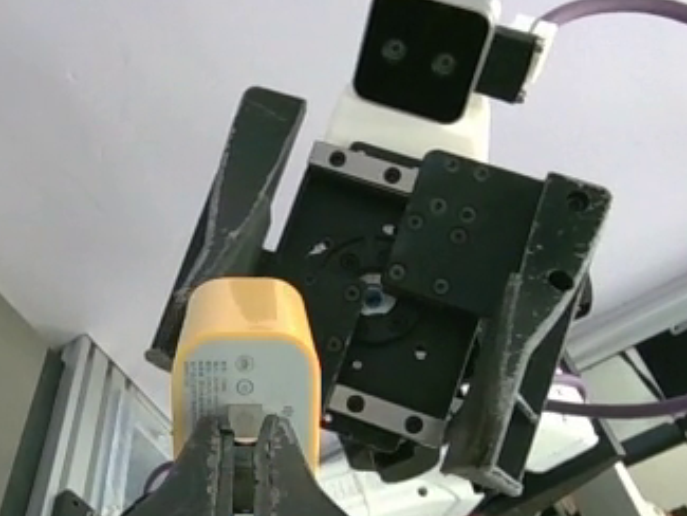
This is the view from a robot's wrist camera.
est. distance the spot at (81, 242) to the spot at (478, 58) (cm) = 57.3
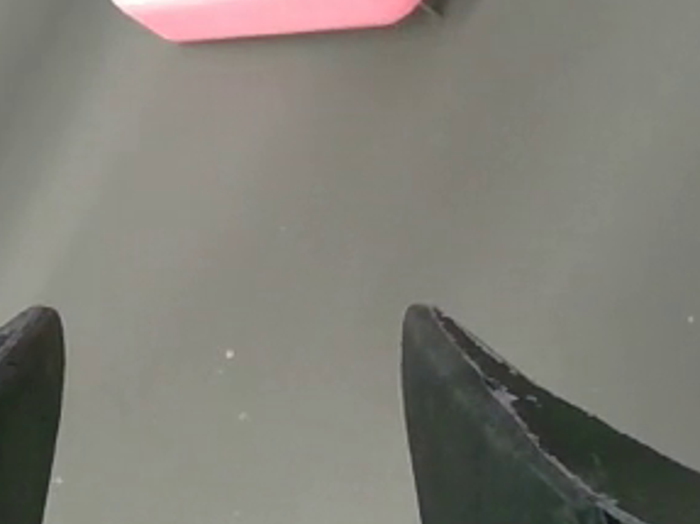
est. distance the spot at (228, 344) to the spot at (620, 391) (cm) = 13.1
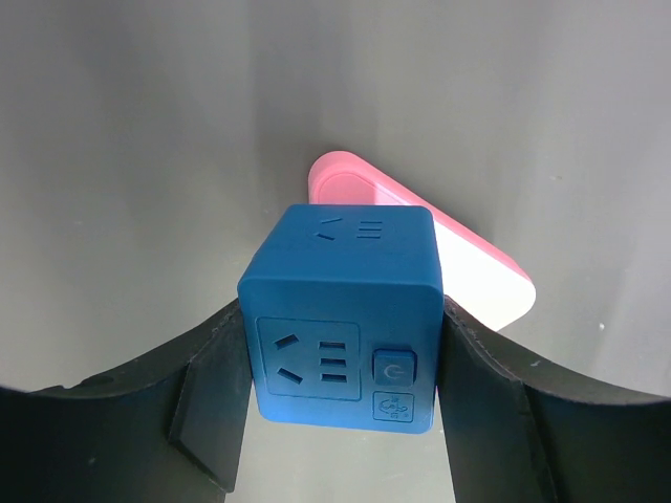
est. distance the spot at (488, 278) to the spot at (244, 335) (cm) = 13.2
